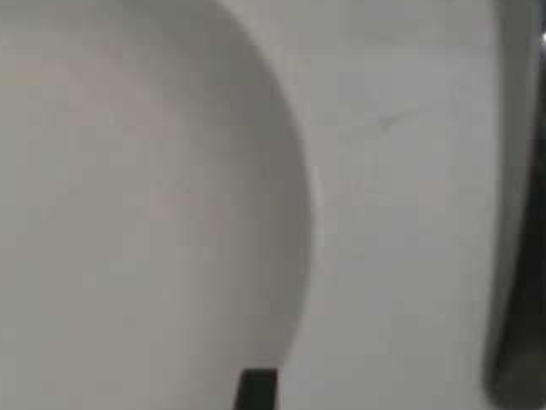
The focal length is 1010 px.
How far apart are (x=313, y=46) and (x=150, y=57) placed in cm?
5.0

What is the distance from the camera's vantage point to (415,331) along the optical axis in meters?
0.298

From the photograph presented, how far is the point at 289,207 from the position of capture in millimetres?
279

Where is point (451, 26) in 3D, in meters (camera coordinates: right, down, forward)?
(0.055, -0.055, 0.314)

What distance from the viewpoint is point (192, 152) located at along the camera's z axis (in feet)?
0.963

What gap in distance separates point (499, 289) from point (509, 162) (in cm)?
3.9

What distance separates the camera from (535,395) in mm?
294

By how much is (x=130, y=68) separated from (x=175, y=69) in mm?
14

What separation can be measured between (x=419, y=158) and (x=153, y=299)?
90mm

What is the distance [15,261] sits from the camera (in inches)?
11.35

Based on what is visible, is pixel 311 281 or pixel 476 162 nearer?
pixel 311 281

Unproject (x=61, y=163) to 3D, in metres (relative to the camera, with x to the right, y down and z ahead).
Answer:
(-0.060, -0.012, 0.293)

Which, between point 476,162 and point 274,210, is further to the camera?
point 476,162

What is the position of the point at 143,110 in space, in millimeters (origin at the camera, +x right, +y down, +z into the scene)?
(-37, -27, 296)

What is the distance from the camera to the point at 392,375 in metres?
0.296

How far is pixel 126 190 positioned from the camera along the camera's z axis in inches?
11.55

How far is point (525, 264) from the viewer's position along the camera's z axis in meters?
0.297

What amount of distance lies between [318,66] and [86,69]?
6.8cm

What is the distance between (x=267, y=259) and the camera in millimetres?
282

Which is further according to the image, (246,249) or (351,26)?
(351,26)

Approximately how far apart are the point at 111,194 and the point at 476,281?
111 millimetres
